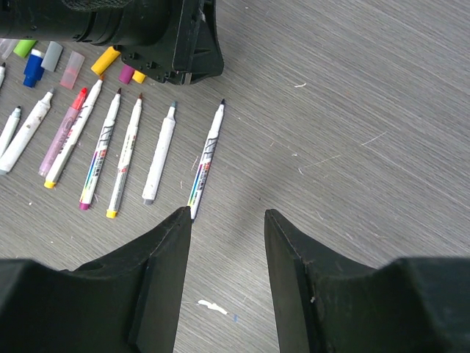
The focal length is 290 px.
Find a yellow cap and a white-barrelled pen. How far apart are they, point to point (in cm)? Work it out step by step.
Yellow cap: at (100, 68), depth ≈ 30.6 cm
White-barrelled pen: at (149, 194), depth ≈ 29.9 cm
Gap in the image plane ≈ 14.6 cm
Depth gap = 30.6 - 29.9 = 0.7 cm
Total distance = √(gap in the image plane² + depth gap²) = √(14.6² + 0.7²) = 14.6 cm
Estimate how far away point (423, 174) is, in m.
0.288
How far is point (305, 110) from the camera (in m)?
0.298
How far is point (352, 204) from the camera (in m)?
0.292
